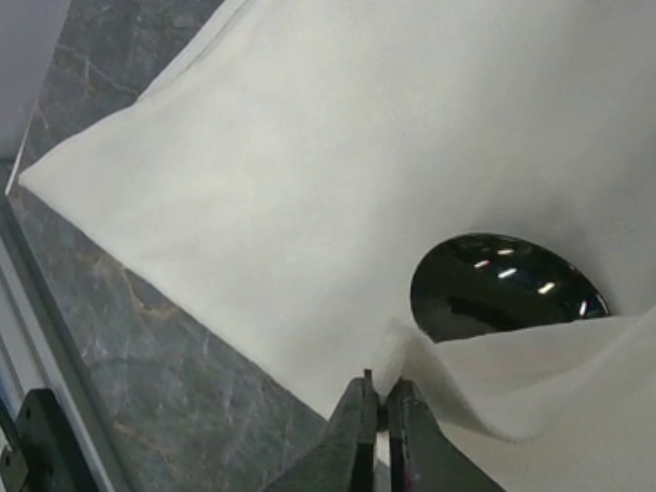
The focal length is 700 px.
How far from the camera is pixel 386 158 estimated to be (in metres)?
0.230

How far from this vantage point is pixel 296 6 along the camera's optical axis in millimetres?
269

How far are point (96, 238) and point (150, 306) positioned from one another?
0.136 ft

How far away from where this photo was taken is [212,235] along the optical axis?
0.292 metres

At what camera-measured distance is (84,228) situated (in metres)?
0.344

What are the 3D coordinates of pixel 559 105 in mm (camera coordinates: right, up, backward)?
(63, 38, -186)

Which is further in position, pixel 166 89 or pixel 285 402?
pixel 166 89

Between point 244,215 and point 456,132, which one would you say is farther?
point 244,215

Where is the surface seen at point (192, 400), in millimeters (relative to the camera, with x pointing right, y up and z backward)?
(-58, -67, -302)

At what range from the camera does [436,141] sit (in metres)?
0.216

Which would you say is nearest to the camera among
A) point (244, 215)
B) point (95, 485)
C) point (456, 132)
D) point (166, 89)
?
point (456, 132)

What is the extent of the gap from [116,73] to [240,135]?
0.393 feet

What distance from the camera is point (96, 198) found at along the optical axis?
0.339 metres

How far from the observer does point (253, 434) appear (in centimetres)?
27.0

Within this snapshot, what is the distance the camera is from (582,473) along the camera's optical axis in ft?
0.549

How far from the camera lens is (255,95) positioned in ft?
0.926

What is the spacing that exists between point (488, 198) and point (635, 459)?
82 mm

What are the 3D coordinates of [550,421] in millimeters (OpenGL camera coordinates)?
(55, -43, -165)

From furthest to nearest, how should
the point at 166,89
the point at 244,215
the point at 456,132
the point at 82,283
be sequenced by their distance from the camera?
the point at 82,283 > the point at 166,89 > the point at 244,215 > the point at 456,132

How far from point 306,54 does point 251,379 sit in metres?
0.125

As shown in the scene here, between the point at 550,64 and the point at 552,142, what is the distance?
2.2cm

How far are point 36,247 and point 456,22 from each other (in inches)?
12.02

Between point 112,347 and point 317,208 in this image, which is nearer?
point 317,208
